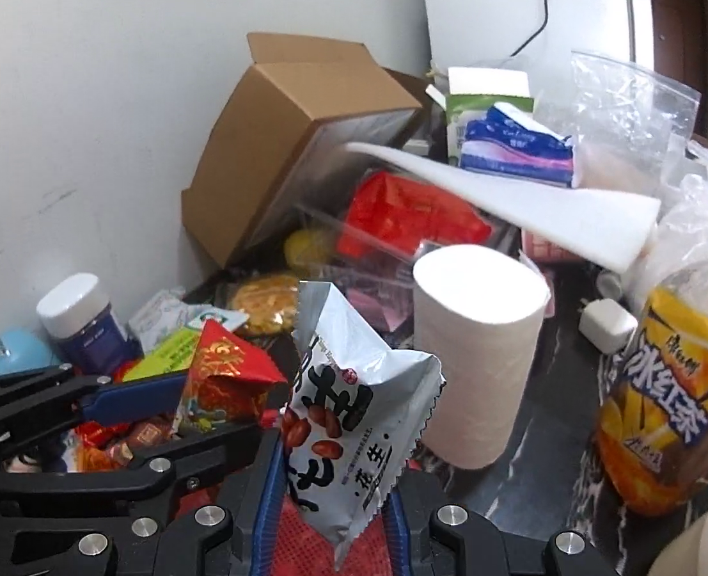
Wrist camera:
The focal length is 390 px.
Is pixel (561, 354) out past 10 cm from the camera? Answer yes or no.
yes
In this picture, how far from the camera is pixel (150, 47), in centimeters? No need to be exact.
35 cm, roughly.
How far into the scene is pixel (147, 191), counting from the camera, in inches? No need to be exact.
Close to 16 in.
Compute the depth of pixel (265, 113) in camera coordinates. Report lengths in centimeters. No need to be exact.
It's 32 cm away.
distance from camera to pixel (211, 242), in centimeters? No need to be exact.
Looks like 44 cm.
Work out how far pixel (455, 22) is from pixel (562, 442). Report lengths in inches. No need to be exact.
It comes to 33 in.
